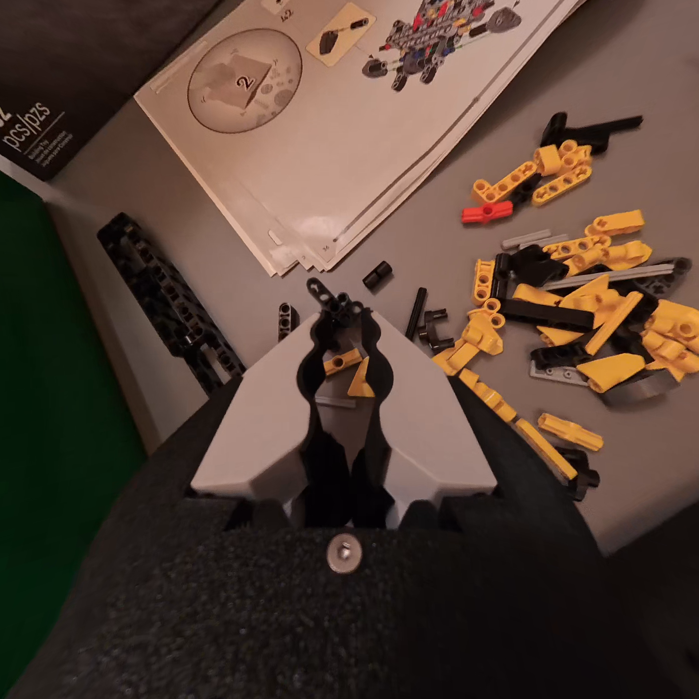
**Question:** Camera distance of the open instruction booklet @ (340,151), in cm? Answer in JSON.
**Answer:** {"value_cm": 17.9}

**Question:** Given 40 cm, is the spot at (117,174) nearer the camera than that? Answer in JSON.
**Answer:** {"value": true}

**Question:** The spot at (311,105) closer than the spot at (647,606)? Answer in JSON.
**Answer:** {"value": false}

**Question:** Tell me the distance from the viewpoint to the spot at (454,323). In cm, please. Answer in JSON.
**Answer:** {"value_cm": 15.5}

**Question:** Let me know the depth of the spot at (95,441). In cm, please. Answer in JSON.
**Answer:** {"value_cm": 14.4}

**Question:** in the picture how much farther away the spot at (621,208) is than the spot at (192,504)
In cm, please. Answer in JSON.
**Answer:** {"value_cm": 9.0}

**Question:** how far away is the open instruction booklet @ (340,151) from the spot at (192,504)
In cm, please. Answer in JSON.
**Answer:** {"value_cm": 19.6}

